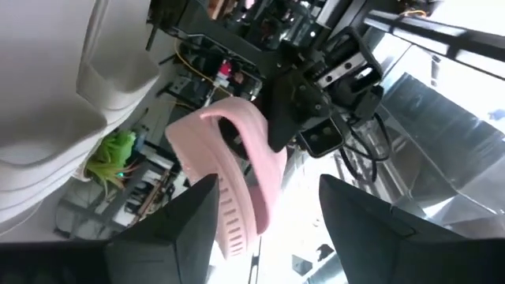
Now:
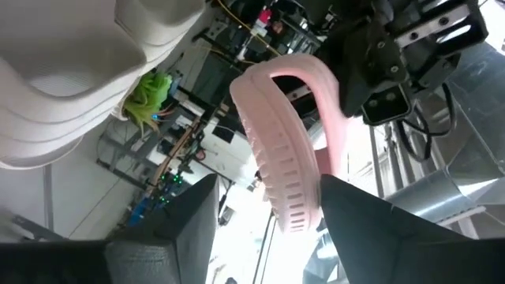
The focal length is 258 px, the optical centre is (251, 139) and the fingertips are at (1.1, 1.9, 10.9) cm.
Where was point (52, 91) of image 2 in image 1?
[16, 160]
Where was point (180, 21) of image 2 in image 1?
[138, 87]
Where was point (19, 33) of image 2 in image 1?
out of view
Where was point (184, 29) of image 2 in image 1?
[142, 93]
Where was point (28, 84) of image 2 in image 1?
out of view
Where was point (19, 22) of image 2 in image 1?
out of view
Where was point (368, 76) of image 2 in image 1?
[295, 115]
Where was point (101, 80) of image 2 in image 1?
[63, 146]
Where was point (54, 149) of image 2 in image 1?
[9, 217]
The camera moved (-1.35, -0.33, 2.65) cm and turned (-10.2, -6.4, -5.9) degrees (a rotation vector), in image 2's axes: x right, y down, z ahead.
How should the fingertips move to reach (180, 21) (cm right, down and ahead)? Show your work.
In image 1: (138, 87)
Lens distortion: small
With the camera's turn undone = (138, 87) rotated by (10.2, 6.4, 5.9) degrees = (174, 30)
Shift in y = 30 - 21 = 9 px, too small to triangulate
Estimated depth ≈ 21.3 cm
Right of the camera = (x - centre x) * depth / focal length = (180 - 251) * 21.3 / 258 = -5.9 cm
Down from the camera = (y - centre y) * depth / focal length = (21 - 139) * 21.3 / 258 = -9.7 cm
Offset = (right, down, depth) - fingertips = (-5.9, -9.7, 21.3) - (1.1, 1.9, 10.9) = (-7.0, -11.6, 10.4) cm
Between the fingers? no
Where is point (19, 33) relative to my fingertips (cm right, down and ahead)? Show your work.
In image 1: out of view, so can't triangulate
Estimated depth ≈ 13.1 cm
Right of the camera = (x - centre x) * depth / focal length = (19 - 251) * 13.1 / 258 = -11.8 cm
Down from the camera = (y - centre y) * depth / focal length = (33 - 139) * 13.1 / 258 = -5.4 cm
Offset = (right, down, depth) - fingertips = (-11.8, -5.4, 13.1) - (1.1, 1.9, 10.9) = (-12.9, -7.3, 2.2) cm
Between the fingers? no
